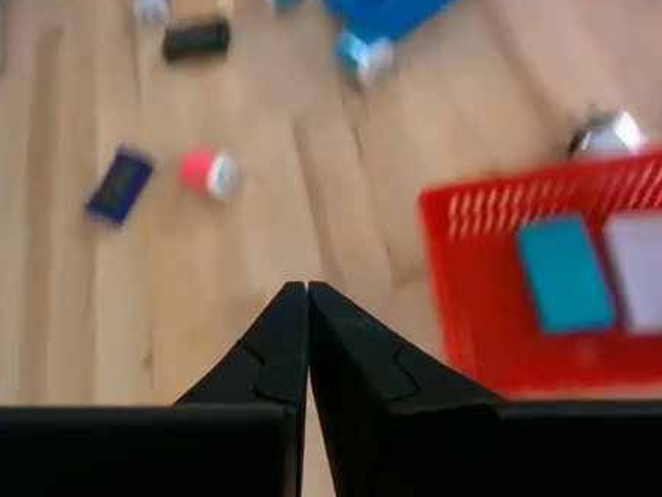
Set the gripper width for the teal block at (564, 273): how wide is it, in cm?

It measures about 3.7 centimeters.

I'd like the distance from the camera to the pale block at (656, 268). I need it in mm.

Estimated at 248 millimeters.

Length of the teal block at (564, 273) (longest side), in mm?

Around 63 millimeters, longest side.

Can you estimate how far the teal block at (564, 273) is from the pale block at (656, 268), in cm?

Estimated: 4.2 centimeters.

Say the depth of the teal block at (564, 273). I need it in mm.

I'd say 263 millimeters.

